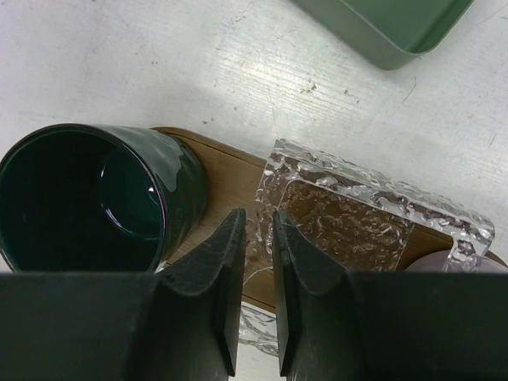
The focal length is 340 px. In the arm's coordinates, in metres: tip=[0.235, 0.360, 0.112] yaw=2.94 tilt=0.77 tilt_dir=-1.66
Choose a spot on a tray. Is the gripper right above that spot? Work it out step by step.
Tray: pixel (225, 173)
Spot straight below the gripper: (276, 186)
Error right in the picture ≈ -0.033 m
Error up in the picture ≈ 0.012 m
Picture right, in the arm's axes = (cos(yaw), sin(yaw)) = (cos(2.94), sin(2.94)) = (-0.980, 0.200)
Picture up, in the arm's axes = (-sin(yaw), cos(yaw)) = (-0.200, -0.980)
Move = error right · picture right + error up · picture up = -0.033 · (-0.980, 0.200) + 0.012 · (-0.200, -0.980) = (0.030, -0.018) m
New position = tip + move = (0.235, 0.360) + (0.030, -0.018) = (0.265, 0.342) m
Distance to move = √(0.030² + (-0.018)²) = 0.035 m
Lined up (within 0.02 m)? 0.035 ≥ 0.02, so no
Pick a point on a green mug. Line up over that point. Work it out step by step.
Green mug: pixel (89, 194)
Spot straight below the gripper: (276, 186)
Error right in the picture ≈ -0.121 m
Error up in the picture ≈ -0.001 m
Picture right, in the arm's axes = (cos(yaw), sin(yaw)) = (cos(2.94), sin(2.94)) = (-0.980, 0.200)
Picture up, in the arm's axes = (-sin(yaw), cos(yaw)) = (-0.200, -0.980)
Move = error right · picture right + error up · picture up = -0.121 · (-0.980, 0.200) + (-0.001) · (-0.200, -0.980) = (0.119, -0.023) m
New position = tip + move = (0.235, 0.360) + (0.119, -0.023) = (0.354, 0.337) m
Distance to move = √(0.119² + (-0.023)²) = 0.121 m
Lined up before moving (within 0.02 m)? 0.121 ≥ 0.02, so no
